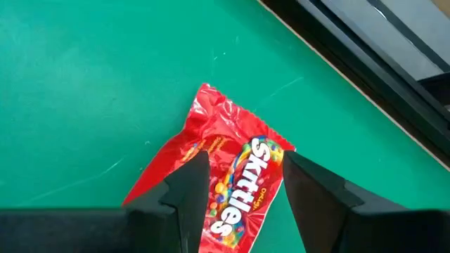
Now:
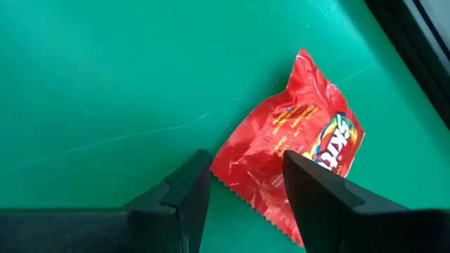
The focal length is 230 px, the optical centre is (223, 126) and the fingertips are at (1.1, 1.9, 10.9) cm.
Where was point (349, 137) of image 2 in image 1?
[271, 158]
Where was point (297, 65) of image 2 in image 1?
[199, 100]
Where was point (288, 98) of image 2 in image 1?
[192, 135]
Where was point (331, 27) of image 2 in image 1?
[243, 52]
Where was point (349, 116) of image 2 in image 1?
[271, 136]
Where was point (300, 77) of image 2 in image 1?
[203, 112]
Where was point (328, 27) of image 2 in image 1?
[239, 52]
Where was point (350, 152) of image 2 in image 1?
[276, 172]
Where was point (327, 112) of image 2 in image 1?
[238, 140]
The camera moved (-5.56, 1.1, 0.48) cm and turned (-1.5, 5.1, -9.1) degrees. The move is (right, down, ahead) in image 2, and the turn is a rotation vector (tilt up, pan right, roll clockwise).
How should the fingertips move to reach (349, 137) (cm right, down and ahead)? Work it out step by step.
In image 1: (271, 158)
Lens distortion: small
Without the rotation = (271, 158) rotated by (1.5, -5.1, 9.1) degrees = (245, 157)
Parallax in x = 245 - 349 = -104 px
Pixels from centre = 245 - 223 = 22 px
Depth = (focal length × move right - pixels from centre × move ahead) / parallax = (230 × (-5.56) - 22 × 0.48) / (-104) = (-1278.8 - 10.56) / (-104) = -1289.36 / (-104) = 12.4 cm
Right of the camera = (x - centre x) × depth / focal length = (349 - 223) × 12.4 / 230 = 6.8 cm
Down from the camera = (y - centre y) × depth / focal length = (137 - 126) × 12.4 / 230 = 0.6 cm
From the fingertips = (right, down, depth) - fingertips = (6.8, 0.6, 12.4) - (1.1, 1.9, 10.9) = (5.7, -1.3, 1.5) cm
If I closed now, would that point be between the fingertips? no
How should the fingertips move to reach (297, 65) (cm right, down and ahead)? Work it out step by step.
In image 1: (199, 100)
Lens distortion: small
Without the rotation = (199, 100) rotated by (1.5, -5.1, 9.1) degrees = (183, 88)
Parallax in x = 183 - 297 = -114 px
Pixels from centre = 183 - 223 = -40 px
Depth = (focal length × move right - pixels from centre × move ahead) / parallax = (230 × (-5.56) - (-40) × 0.48) / (-114) = (-1278.8 - (-19.2)) / (-114) = -1259.6 / (-114) = 11.0 cm
Right of the camera = (x - centre x) × depth / focal length = (297 - 223) × 11.0 / 230 = 3.5 cm
Down from the camera = (y - centre y) × depth / focal length = (65 - 126) × 11.0 / 230 = -2.9 cm
From the fingertips = (right, down, depth) - fingertips = (3.5, -2.9, 11.0) - (1.1, 1.9, 10.9) = (2.4, -4.8, 0.1) cm
If I closed now, would that point be between the fingertips? no
